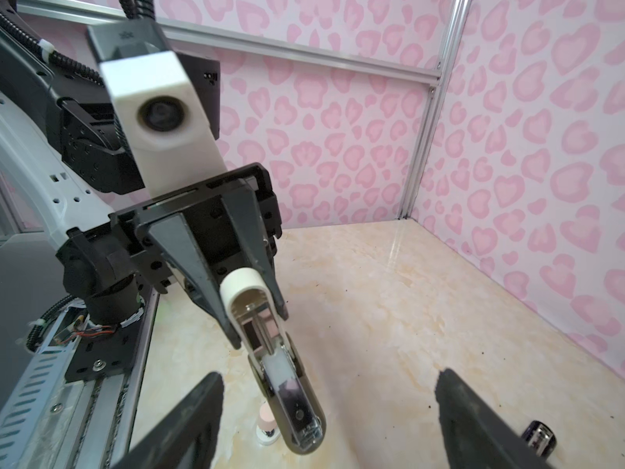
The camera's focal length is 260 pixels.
| the stapler at pixel (276, 366) distance from lens (meters) | 0.157 |
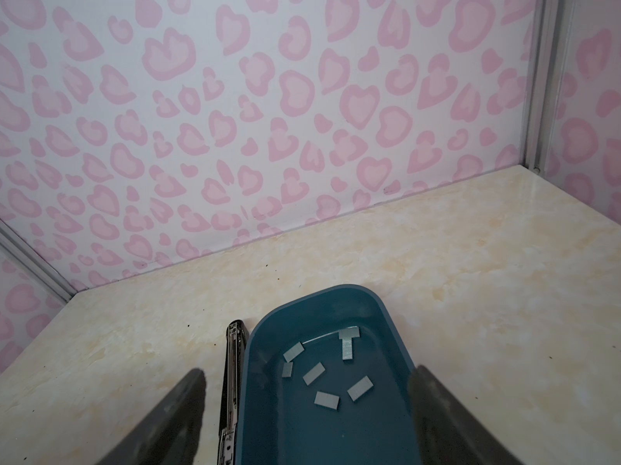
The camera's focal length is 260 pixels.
| the surface at (181, 124) distance from lens (meters) | 0.513 |
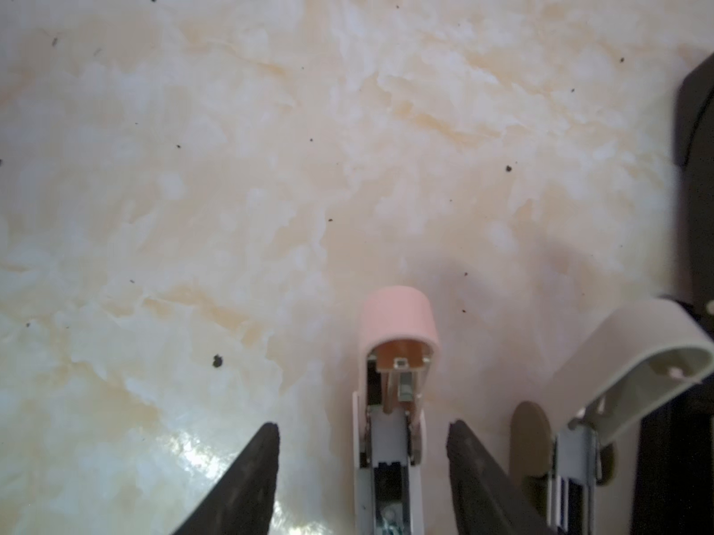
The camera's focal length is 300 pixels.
| the surface at (306, 496) distance from lens (meters) | 0.127 |
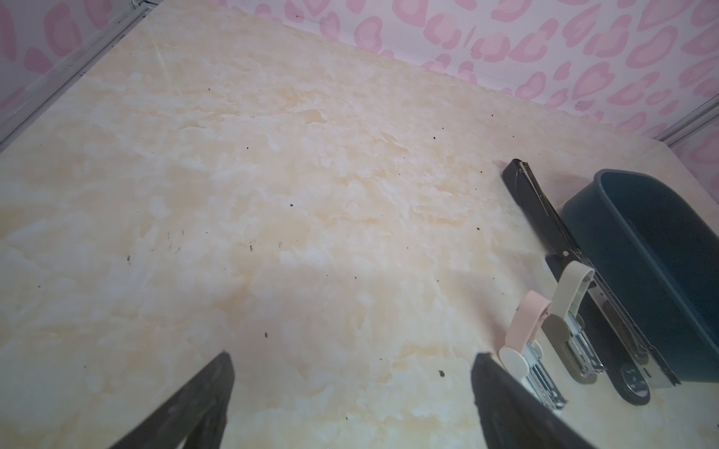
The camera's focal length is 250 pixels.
| the pink stapler at pixel (525, 326) distance from lens (meters) | 0.214 |
